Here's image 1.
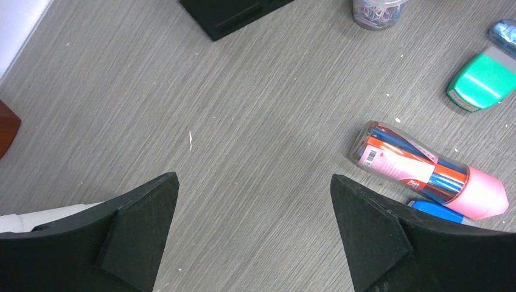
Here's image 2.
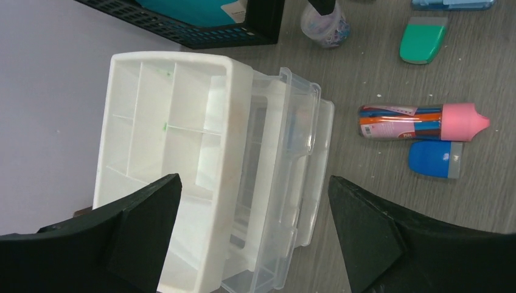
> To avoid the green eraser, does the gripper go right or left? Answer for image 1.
left
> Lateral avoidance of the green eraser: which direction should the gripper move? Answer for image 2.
left
